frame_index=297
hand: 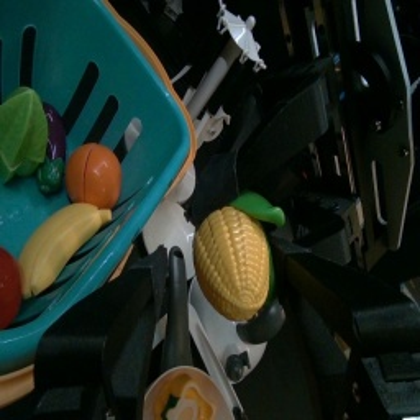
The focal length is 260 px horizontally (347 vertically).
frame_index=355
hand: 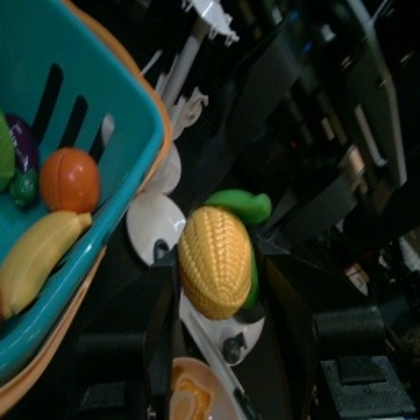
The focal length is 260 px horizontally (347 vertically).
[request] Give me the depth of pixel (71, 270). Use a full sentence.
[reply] From the viewpoint of this photo, pixel (71, 270) is 13.8 centimetres away.
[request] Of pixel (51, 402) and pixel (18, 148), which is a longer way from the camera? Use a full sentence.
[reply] Looking at pixel (51, 402) and pixel (18, 148), the one further back is pixel (18, 148).
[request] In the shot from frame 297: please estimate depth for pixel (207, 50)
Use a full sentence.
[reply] The distance between the lens and pixel (207, 50) is 31.9 centimetres.
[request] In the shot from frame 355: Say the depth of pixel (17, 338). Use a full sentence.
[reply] Pixel (17, 338) appears at a camera distance of 11.5 centimetres.
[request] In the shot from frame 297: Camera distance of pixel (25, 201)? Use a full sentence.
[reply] Pixel (25, 201) sits 25.3 centimetres from the camera.
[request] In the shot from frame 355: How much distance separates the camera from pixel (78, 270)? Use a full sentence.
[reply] The camera is separated from pixel (78, 270) by 14.1 centimetres.
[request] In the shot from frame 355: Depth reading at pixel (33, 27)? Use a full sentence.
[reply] Pixel (33, 27) lies at roughly 24.5 centimetres from the camera.
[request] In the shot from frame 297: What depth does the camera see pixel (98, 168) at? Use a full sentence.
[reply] The camera depth at pixel (98, 168) is 26.5 centimetres.
